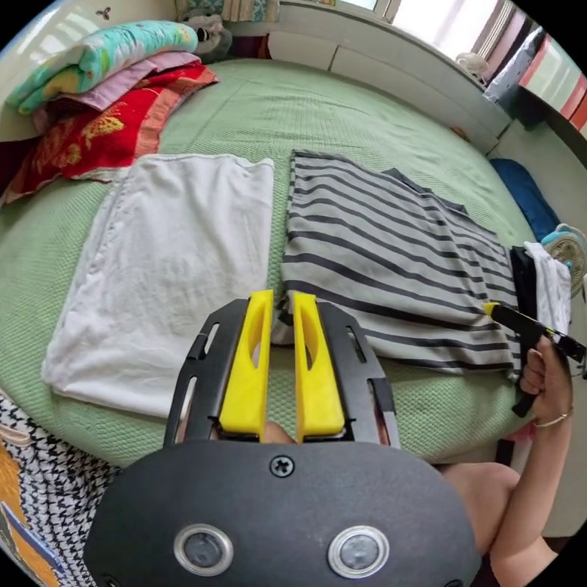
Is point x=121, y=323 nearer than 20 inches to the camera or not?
yes
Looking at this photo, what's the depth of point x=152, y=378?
I'd estimate 183 millimeters.
